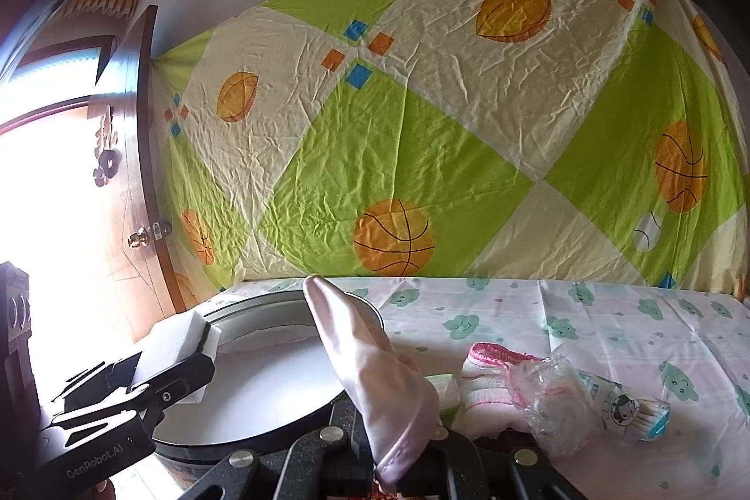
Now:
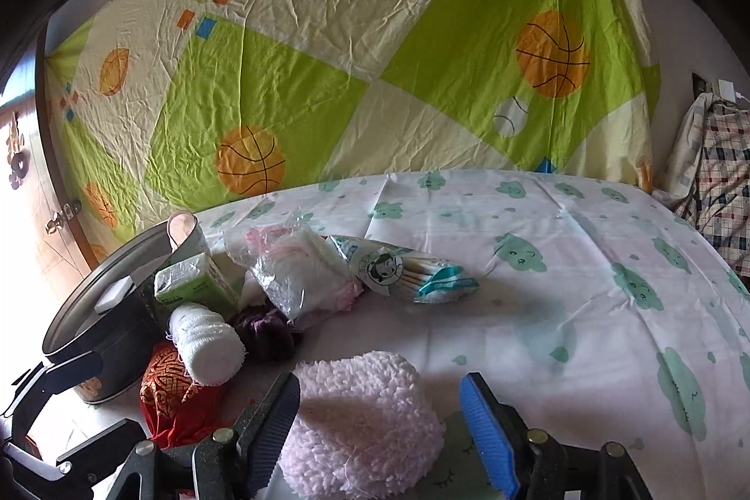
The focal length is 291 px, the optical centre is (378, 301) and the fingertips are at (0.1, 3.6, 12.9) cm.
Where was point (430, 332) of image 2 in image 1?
[642, 465]
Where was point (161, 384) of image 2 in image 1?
out of view
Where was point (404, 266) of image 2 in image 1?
[638, 408]
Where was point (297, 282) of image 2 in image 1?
[572, 427]
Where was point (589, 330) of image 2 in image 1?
[728, 448]
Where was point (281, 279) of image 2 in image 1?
[559, 425]
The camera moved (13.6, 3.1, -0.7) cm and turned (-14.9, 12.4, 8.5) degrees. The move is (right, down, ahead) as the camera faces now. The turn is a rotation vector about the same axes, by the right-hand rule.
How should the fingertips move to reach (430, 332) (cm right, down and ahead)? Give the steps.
In image 1: (642, 465)
Lens distortion: too large to triangulate
Depth by eye ≈ 18.4 cm
Right of the camera = (x - centre x) · depth / focal length = (430 - 378) · 18.4 / 291 = 3.3 cm
Down from the camera = (y - centre y) · depth / focal length = (332 - 301) · 18.4 / 291 = 2.0 cm
From the fingertips = (right, down, depth) - fingertips = (3.3, 2.0, 18.4) - (0.1, 3.6, 12.9) = (3.2, -1.6, 5.5) cm
Between the fingers? no
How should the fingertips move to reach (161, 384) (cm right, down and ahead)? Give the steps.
In image 1: out of view, so can't triangulate
Depth by eye ≈ 13.4 cm
Right of the camera ≈ -13.2 cm
Down from the camera ≈ 5.1 cm
From the fingertips = (right, down, depth) - fingertips = (-13.2, 5.1, 13.4) - (0.1, 3.6, 12.9) = (-13.3, 1.5, 0.5) cm
Between the fingers? no
